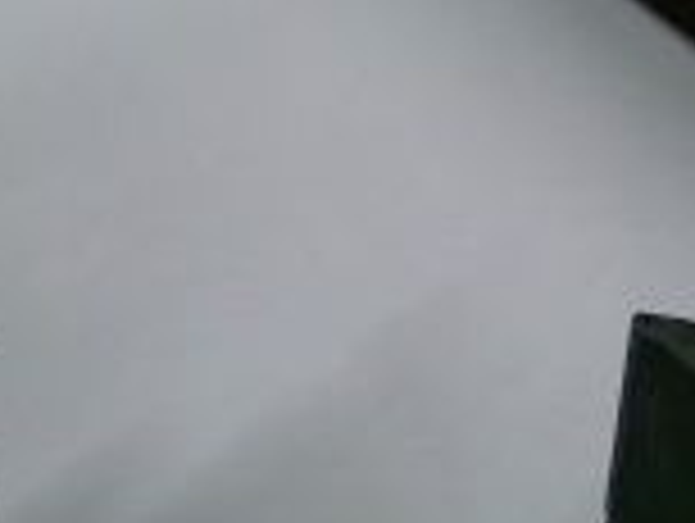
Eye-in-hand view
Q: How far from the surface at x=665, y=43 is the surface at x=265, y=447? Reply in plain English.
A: From the surface at x=265, y=447 to the surface at x=665, y=43 it is 10.4 centimetres.
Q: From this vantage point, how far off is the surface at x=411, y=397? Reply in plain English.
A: In camera coordinates, the surface at x=411, y=397 has a depth of 14.0 centimetres.
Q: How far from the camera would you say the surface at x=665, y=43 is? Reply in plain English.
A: Judging by eye, the surface at x=665, y=43 is 18.4 centimetres from the camera.
